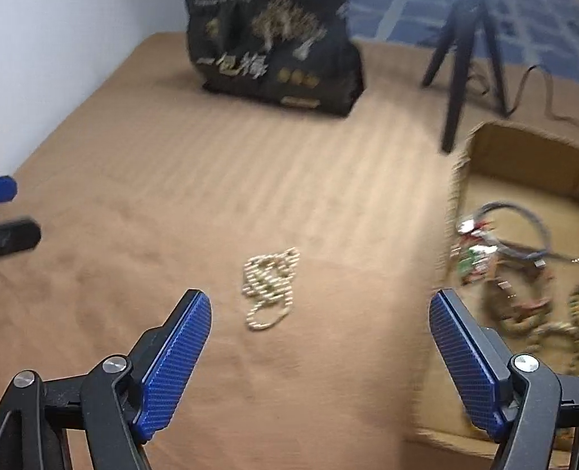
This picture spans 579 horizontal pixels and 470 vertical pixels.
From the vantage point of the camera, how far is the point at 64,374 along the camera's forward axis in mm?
254

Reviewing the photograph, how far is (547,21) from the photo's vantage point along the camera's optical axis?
56.0 cm

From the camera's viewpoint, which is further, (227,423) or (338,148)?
(338,148)

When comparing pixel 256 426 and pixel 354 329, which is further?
pixel 354 329

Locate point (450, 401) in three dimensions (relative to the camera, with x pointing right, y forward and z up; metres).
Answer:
(0.105, 0.196, -0.115)

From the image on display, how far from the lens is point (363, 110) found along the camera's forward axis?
390 millimetres

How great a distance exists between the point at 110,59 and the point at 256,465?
69.7 cm

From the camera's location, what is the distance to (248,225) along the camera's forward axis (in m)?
0.315

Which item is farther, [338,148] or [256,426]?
[338,148]

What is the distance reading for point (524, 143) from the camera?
25.4cm

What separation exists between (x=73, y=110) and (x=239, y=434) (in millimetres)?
607

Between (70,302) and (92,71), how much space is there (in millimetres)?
469

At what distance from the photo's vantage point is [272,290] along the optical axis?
27.3 cm

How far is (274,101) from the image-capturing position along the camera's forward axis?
41.5 centimetres

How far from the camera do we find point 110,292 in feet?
0.970

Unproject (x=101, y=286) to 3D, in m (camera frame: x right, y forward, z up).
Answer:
(-0.185, 0.302, -0.053)
